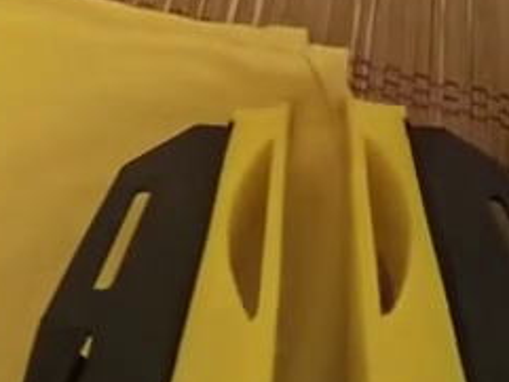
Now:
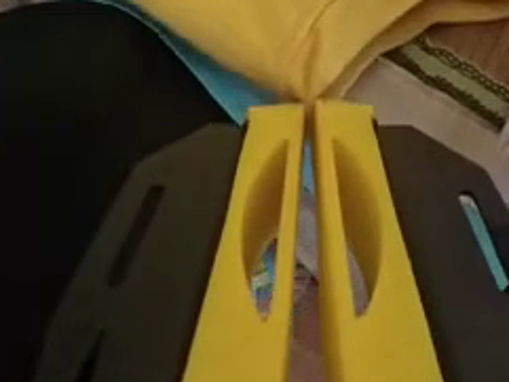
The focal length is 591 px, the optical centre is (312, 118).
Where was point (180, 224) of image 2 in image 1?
on the gripper
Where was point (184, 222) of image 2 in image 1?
on the gripper
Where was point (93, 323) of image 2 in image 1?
on the gripper
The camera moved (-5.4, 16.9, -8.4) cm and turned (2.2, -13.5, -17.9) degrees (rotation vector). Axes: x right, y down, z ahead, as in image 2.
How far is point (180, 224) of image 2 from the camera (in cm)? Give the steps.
Match in image 1: it moves with the camera, so can't triangulate
Depth by eye ≈ 8.8 cm
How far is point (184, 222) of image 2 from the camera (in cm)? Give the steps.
Match in image 1: it moves with the camera, so can't triangulate
Depth by eye ≈ 8.8 cm
